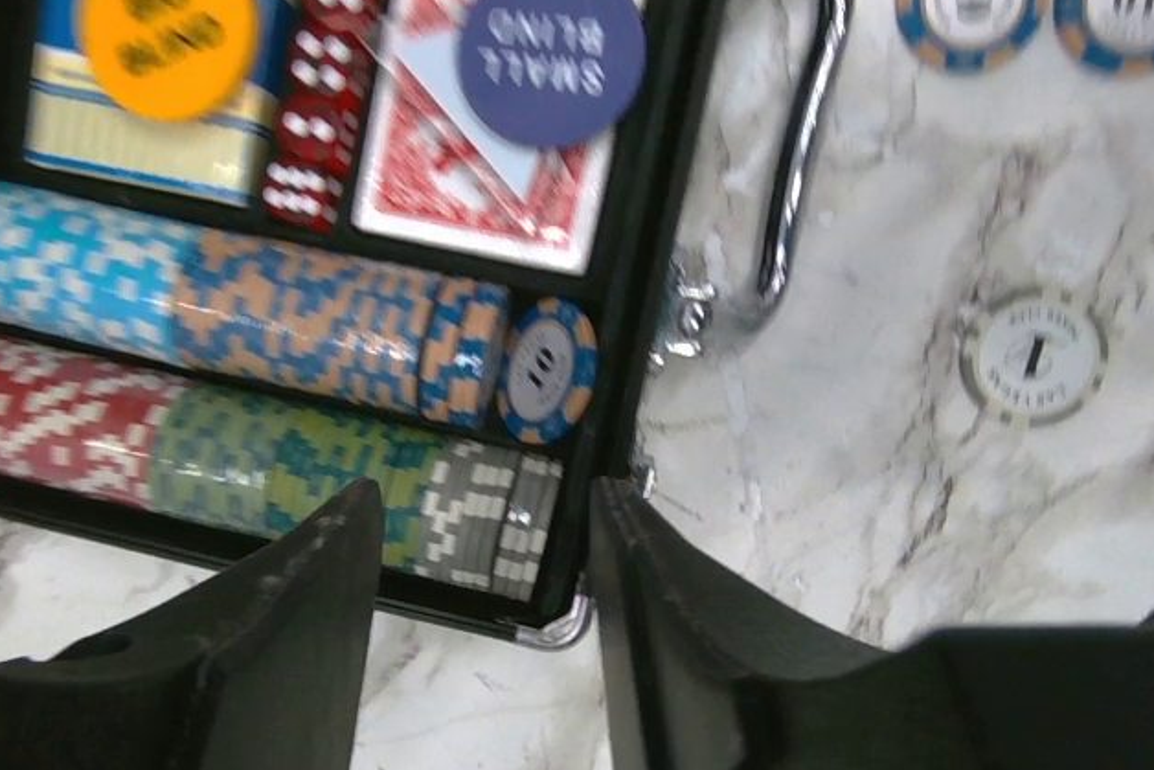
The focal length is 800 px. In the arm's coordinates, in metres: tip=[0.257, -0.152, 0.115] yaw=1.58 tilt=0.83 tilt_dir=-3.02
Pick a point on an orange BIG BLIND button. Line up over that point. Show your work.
Orange BIG BLIND button: pixel (168, 2)
Going straight down, the gripper lands at: (528, 457)
Error right in the picture ≈ -0.093 m
Error up in the picture ≈ 0.119 m
Picture right, in the arm's axes = (cos(yaw), sin(yaw)) = (cos(1.58), sin(1.58)) = (-0.009, 1.000)
Picture up, in the arm's axes = (-sin(yaw), cos(yaw)) = (-1.000, -0.009)
Move = error right × picture right + error up × picture up = -0.093 × (-0.009, 1.000) + 0.119 × (-1.000, -0.009) = (-0.118, -0.094) m
Target = tip + move = (0.257, -0.152) + (-0.118, -0.094) = (0.139, -0.246) m
Distance to move = √((-0.118)² + (-0.094)²) = 0.151 m
Lined up already (within 0.02 m)? 0.151 ≥ 0.02, so no
